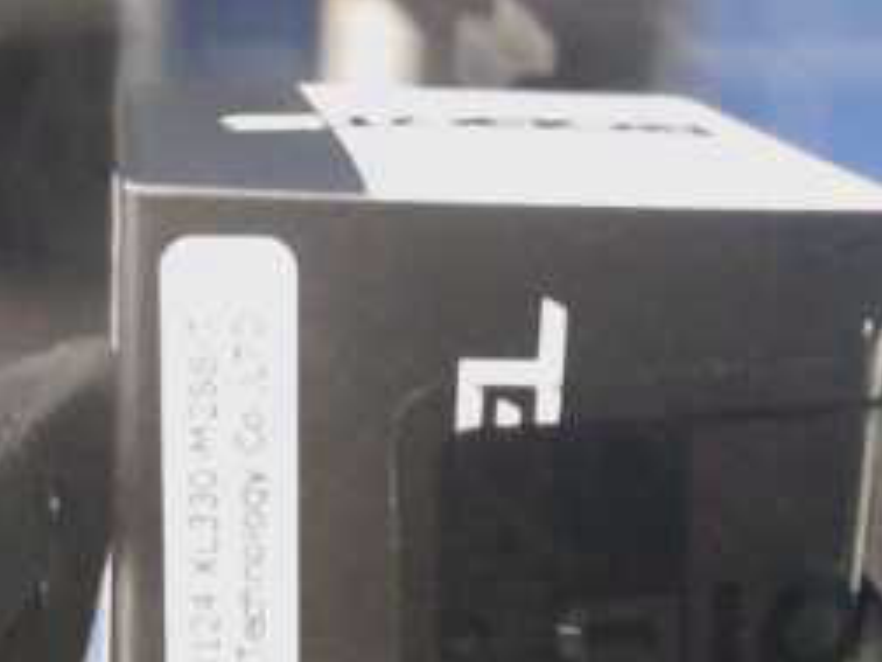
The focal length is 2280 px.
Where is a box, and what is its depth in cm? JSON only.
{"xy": [505, 373], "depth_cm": 13.4}
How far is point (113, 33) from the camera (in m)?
0.253
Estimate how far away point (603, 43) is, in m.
0.291
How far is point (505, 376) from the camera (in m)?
0.134
